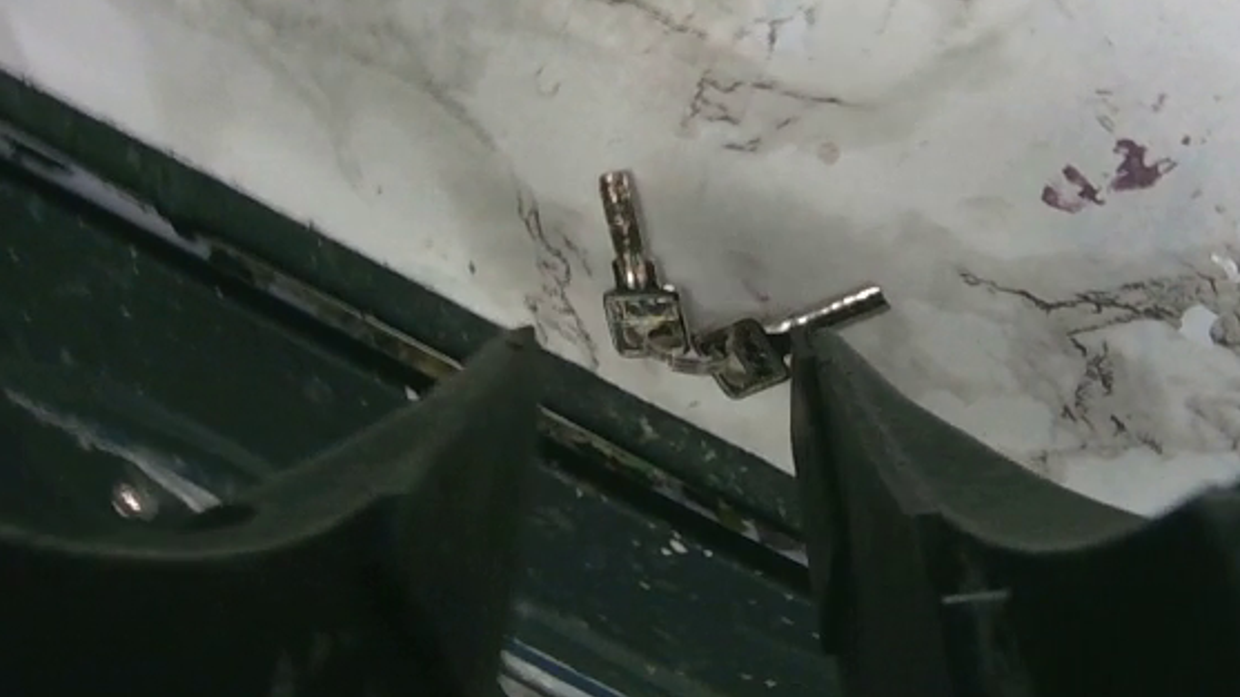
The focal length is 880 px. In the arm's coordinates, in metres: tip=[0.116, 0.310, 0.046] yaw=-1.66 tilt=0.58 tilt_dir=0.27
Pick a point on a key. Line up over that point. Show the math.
Key: at (644, 308)
Going straight down, the gripper lands at: (718, 276)
Gap right in the picture ≈ -0.015 m
Gap up in the picture ≈ -0.007 m
Picture right, in the arm's axes = (cos(yaw), sin(yaw)) = (cos(-1.66), sin(-1.66)) = (-0.089, -0.996)
Picture up, in the arm's axes = (-sin(yaw), cos(yaw)) = (0.996, -0.089)
Move = gap right * picture right + gap up * picture up = -0.015 * (-0.089, -0.996) + (-0.007) * (0.996, -0.089) = (-0.006, 0.016) m
Goal = tip + move = (0.116, 0.310) + (-0.006, 0.016) = (0.110, 0.326) m
Distance to move = sqrt((-0.006)^2 + 0.016^2) = 0.017 m
Lined up to begin with (within 0.02 m)? 0.017 < 0.02, so yes
